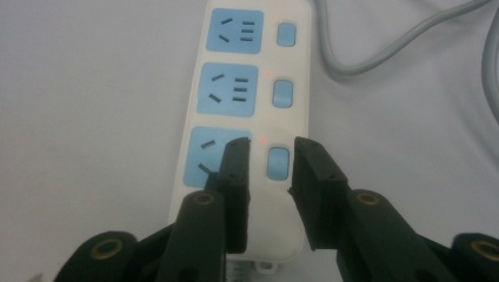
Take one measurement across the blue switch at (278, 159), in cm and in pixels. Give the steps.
Actual span ≈ 1.8 cm
Edge pixels: (278, 147), (278, 180)
Span in pixels = 180 - 147 = 33 px
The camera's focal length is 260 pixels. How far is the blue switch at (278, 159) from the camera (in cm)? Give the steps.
Depth = focal length * actual span / span in pixels = 260 * 1.8 / 33 = 14.2 cm
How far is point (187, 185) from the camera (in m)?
0.136
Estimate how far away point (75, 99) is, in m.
0.184
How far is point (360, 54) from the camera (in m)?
0.190
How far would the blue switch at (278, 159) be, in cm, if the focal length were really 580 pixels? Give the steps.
Depth = focal length * actual span / span in pixels = 580 * 1.8 / 33 = 31.6 cm
